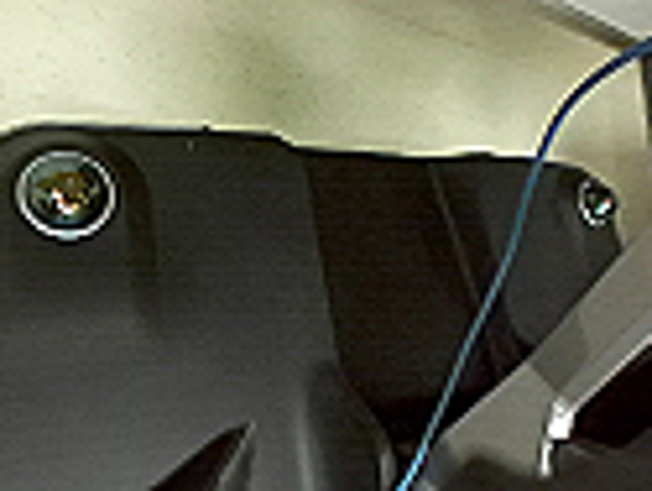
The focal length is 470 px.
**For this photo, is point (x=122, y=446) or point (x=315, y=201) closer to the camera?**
Point (x=122, y=446).

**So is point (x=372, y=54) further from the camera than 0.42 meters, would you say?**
Yes.

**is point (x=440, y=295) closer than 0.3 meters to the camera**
No.

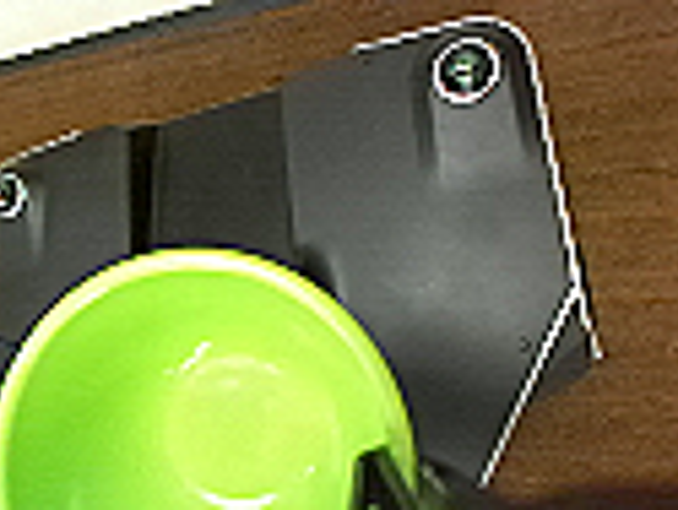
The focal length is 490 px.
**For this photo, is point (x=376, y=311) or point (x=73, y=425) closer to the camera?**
Point (x=73, y=425).

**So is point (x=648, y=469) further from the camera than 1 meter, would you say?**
No.

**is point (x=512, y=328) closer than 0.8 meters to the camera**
Yes.

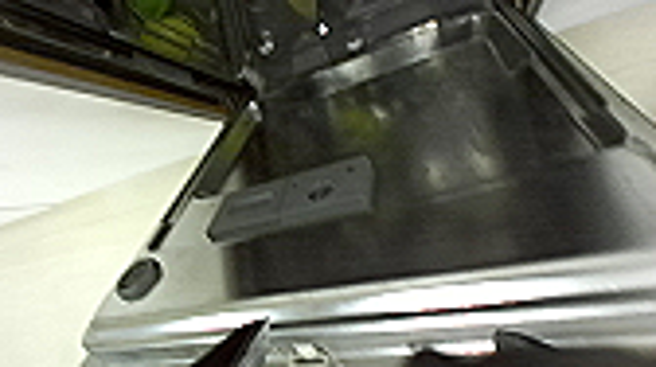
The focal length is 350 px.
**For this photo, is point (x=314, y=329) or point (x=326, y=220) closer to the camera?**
Point (x=314, y=329).

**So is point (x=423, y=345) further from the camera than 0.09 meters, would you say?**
Yes.

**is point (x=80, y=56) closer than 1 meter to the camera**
Yes.

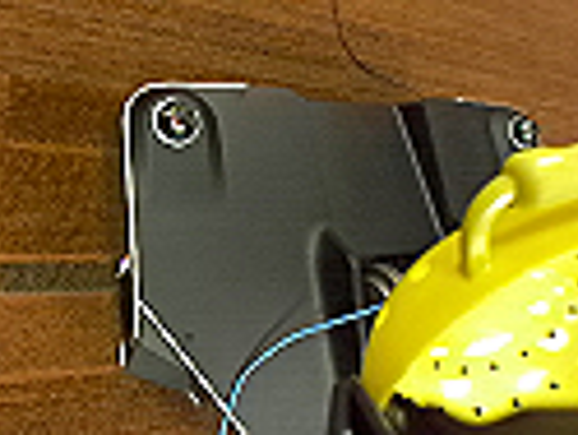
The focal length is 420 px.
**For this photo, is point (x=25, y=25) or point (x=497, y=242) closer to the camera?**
Point (x=497, y=242).

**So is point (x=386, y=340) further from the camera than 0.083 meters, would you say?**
Yes.

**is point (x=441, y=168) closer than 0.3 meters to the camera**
No.

